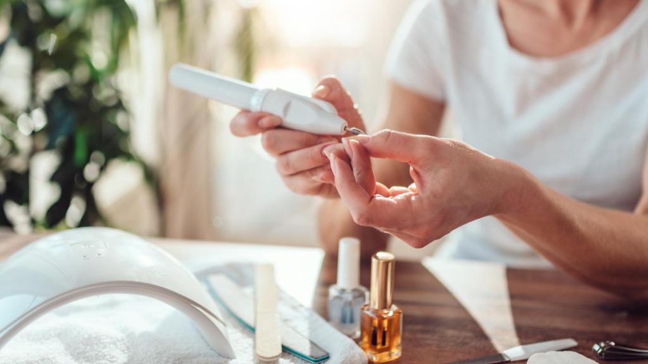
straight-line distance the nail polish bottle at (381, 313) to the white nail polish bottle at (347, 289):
0.056m
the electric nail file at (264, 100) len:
0.154m
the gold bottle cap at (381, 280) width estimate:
0.015m
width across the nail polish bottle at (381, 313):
0.029m
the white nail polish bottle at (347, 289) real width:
0.030m
